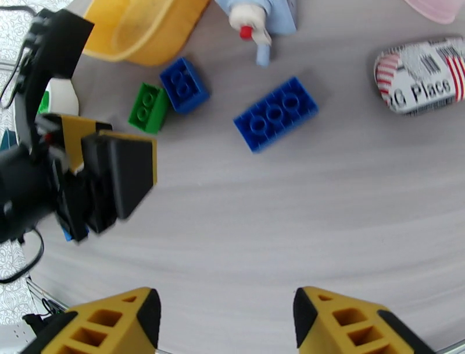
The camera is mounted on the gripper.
Input: So how far away from us is the yellow plastic tray at 128,31 in this picture?
Output: About 260 mm.
Input: Distance of the blue block at 281,111 from the lens?
Output: Roughly 186 mm.
Input: What's the blue block at 281,111's width?
Output: 33 mm, roughly.
